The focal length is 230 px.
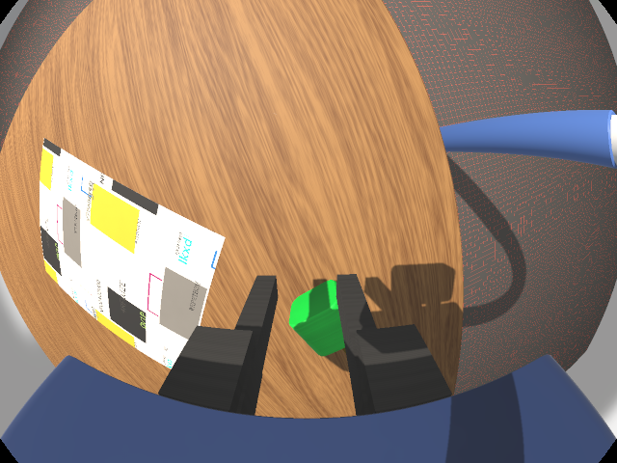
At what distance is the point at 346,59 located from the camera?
4.87 inches

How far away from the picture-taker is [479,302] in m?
1.107

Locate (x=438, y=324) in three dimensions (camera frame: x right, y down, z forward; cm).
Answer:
(12.5, 9.0, 18.7)

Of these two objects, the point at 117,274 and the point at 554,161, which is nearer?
the point at 117,274

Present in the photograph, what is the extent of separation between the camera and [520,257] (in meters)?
1.012

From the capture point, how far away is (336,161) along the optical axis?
146mm

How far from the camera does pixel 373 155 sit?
0.472 ft

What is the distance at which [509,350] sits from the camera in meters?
1.283

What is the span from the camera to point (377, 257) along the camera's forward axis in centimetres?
16.6

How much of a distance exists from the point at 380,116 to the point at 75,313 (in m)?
0.459

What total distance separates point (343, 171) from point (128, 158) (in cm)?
17.4

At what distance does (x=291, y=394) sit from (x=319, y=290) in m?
0.160

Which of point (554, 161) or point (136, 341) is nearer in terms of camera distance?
point (136, 341)

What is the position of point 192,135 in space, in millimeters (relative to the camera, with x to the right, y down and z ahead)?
(-83, -69, 141)

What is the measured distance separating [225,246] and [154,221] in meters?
0.067

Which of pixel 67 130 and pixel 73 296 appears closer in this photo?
pixel 67 130

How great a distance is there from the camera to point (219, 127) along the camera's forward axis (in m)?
0.140
